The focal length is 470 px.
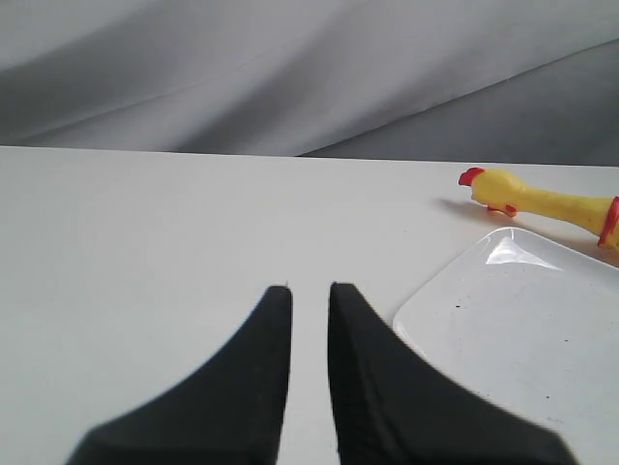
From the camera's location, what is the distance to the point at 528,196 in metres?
0.509

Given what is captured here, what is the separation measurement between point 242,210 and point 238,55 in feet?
1.199

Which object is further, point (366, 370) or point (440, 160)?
point (440, 160)

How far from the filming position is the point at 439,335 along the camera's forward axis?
377 millimetres

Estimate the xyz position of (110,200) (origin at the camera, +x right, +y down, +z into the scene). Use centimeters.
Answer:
(-23.3, -1.3, 56.8)

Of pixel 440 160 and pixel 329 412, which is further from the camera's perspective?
pixel 440 160

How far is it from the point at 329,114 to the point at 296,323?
1.762 ft

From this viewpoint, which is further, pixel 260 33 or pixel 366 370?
pixel 260 33

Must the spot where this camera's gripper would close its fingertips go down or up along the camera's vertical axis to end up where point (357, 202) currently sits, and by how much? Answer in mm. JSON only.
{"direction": "up", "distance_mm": 41}

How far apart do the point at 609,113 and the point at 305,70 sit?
1.724 feet

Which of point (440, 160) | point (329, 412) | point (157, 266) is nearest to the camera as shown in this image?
point (329, 412)

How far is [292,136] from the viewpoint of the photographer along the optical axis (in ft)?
2.894

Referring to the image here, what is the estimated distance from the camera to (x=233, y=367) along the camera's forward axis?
0.251ft

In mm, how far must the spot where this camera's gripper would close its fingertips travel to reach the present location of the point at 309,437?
212

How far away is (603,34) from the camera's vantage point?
2.499 feet

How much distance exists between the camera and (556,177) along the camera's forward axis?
634 mm

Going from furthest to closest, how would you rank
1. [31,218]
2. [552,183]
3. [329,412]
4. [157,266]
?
[552,183] > [31,218] > [157,266] > [329,412]

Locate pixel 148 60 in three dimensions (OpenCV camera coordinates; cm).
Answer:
(-27.0, -25.5, 81.5)

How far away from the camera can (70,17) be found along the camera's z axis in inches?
30.82

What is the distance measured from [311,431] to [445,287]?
18.8cm

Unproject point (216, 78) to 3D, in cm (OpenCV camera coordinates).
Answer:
(-15.8, -22.8, 82.7)

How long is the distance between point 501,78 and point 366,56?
0.232 metres

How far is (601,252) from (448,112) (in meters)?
0.427

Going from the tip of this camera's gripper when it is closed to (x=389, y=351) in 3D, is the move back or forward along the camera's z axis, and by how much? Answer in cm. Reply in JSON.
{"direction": "back", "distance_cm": 3.7}

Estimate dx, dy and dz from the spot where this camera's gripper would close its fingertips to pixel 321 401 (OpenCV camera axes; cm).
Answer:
(0.8, 9.7, 20.5)

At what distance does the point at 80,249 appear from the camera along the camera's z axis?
480 millimetres

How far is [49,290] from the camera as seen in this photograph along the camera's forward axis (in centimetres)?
42.4
